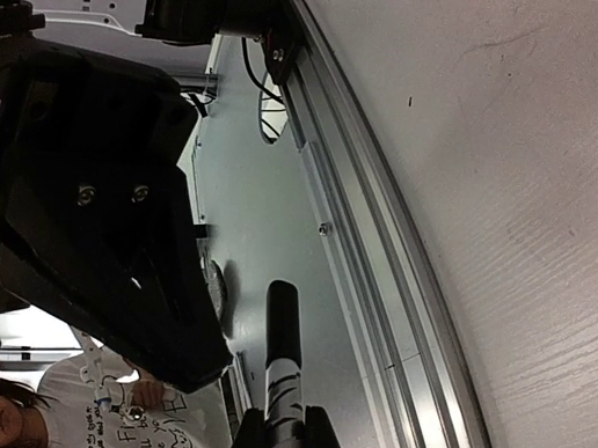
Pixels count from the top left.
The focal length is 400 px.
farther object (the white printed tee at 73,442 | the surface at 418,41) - the white printed tee at 73,442
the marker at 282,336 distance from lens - 4.8 inches
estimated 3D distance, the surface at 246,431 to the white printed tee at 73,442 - 40.0 inches
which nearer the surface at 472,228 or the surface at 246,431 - the surface at 246,431
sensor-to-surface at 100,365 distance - 34.5 inches
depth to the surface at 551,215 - 6.3 inches
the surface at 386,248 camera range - 10.4 inches
